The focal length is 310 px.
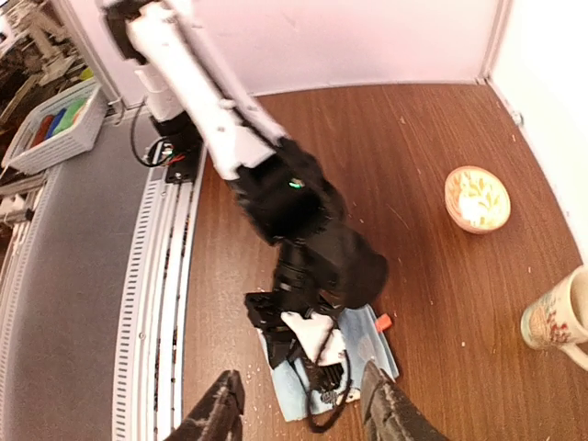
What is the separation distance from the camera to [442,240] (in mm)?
463

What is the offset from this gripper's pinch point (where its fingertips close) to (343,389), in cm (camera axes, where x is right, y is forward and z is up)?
(5.5, 26.2, -16.2)

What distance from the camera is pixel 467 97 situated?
63.0 centimetres

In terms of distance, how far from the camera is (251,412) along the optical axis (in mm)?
368

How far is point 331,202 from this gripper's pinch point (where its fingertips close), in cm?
21.6

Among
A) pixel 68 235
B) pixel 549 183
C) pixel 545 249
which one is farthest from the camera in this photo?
pixel 68 235

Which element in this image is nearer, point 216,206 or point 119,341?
point 119,341

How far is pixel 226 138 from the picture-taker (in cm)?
25.9

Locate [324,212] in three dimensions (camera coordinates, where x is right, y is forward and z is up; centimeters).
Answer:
(2.5, 29.5, 0.6)

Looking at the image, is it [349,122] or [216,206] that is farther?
[349,122]

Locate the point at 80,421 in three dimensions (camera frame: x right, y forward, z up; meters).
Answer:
(-0.370, 0.359, -0.344)

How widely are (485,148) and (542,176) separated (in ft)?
0.46

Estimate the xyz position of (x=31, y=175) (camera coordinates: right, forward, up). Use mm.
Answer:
(-783, 674, 128)

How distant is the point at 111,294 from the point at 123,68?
54.1 centimetres

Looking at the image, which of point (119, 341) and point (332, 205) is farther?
point (119, 341)

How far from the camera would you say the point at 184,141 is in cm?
58.7

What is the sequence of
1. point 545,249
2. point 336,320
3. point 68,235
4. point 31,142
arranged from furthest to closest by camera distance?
point 31,142, point 68,235, point 545,249, point 336,320

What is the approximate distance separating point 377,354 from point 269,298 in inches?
6.52

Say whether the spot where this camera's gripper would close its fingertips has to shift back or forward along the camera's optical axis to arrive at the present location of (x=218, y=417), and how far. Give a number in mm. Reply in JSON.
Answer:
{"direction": "back", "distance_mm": 24}

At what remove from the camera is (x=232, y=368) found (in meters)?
0.40

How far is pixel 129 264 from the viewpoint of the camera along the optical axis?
503 millimetres

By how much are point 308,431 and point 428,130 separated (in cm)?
57.7

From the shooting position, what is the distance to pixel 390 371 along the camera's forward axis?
1.213 ft

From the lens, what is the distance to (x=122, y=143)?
2.211ft

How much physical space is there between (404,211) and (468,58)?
0.53 m

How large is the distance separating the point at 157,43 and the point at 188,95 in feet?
0.20

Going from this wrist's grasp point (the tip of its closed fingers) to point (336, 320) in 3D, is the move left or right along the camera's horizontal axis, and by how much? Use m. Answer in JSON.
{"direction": "right", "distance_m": 0.040}
